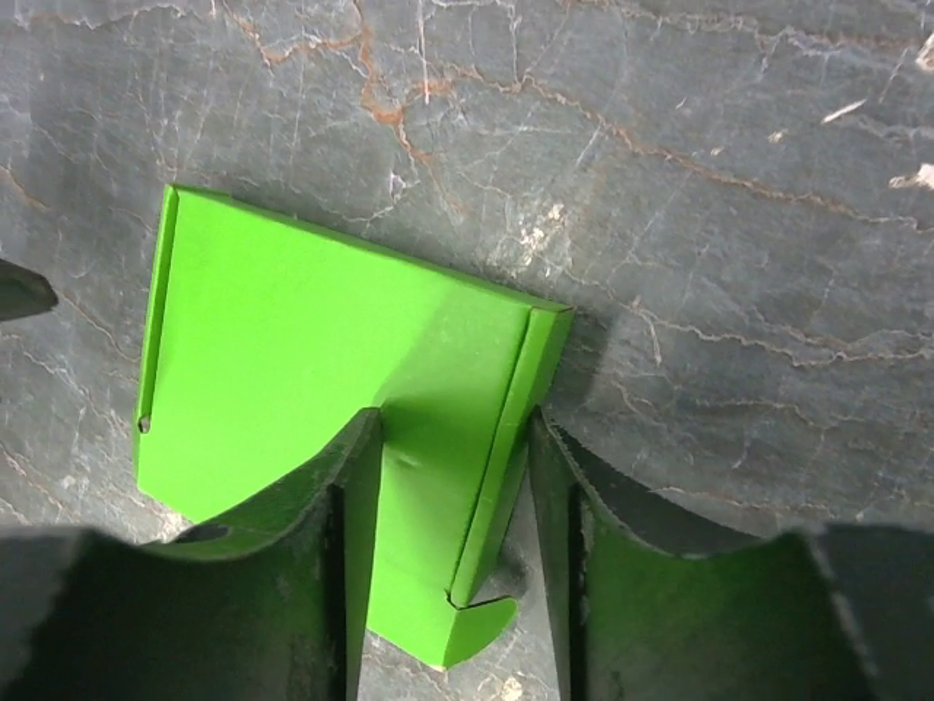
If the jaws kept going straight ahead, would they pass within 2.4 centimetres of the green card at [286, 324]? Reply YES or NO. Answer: NO
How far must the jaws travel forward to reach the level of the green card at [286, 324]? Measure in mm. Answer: about 26 millimetres
